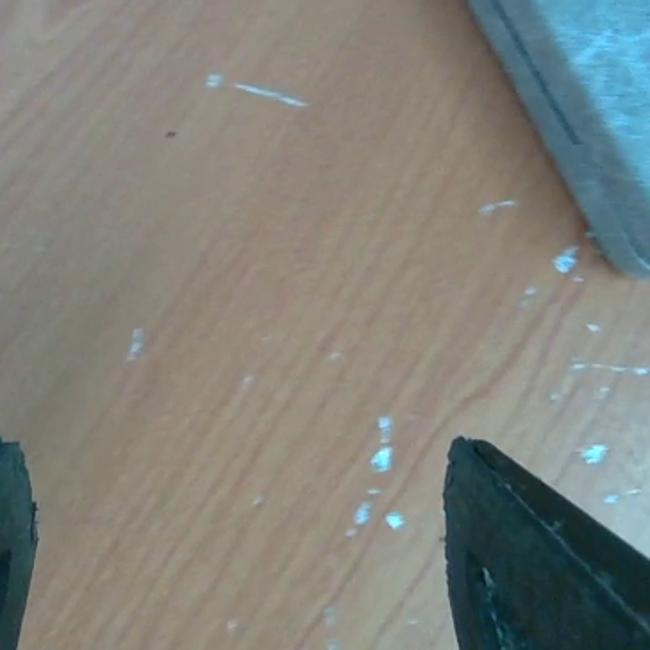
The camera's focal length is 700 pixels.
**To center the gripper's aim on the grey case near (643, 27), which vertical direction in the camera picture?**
up

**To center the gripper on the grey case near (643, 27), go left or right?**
right

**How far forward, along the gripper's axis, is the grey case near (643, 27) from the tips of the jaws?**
13 cm

